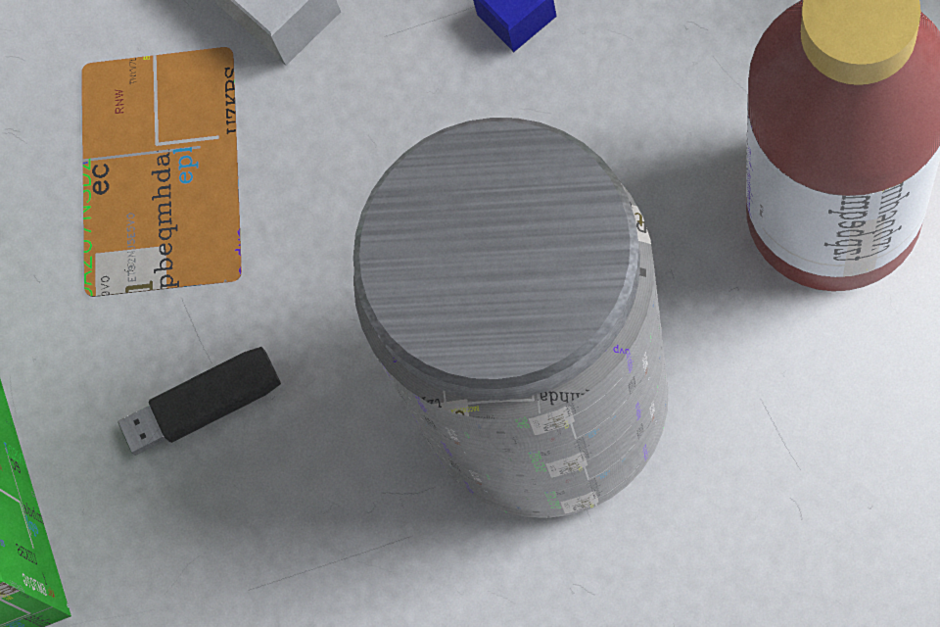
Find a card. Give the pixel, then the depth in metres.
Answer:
(160,172), 0.695 metres

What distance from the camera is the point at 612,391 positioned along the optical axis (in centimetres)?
53.5

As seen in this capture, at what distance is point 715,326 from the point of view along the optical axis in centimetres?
65.6

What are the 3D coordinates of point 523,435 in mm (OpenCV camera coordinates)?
(14, 32, 537)

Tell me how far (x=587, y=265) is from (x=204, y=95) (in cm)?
23.7

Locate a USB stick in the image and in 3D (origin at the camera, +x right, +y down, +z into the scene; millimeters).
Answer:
(201, 401), at (-87, 28, 659)

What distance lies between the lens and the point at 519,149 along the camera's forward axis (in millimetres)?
519

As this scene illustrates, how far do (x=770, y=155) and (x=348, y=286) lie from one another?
16.5 centimetres

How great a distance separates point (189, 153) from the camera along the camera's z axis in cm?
69.6

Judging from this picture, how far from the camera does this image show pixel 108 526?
2.168 ft

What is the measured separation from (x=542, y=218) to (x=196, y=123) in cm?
22.1

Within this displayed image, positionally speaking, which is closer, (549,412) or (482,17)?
(549,412)

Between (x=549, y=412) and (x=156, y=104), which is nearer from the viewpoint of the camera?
(x=549, y=412)

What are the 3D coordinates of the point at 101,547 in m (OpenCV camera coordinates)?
(-0.119, 0.076, 0.659)

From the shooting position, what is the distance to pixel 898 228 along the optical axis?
0.611 meters

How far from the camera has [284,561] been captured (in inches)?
25.60

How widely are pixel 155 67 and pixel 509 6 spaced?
127 millimetres

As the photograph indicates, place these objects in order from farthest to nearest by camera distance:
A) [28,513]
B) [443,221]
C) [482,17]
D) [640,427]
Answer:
[482,17], [28,513], [640,427], [443,221]

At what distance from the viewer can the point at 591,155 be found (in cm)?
51.7
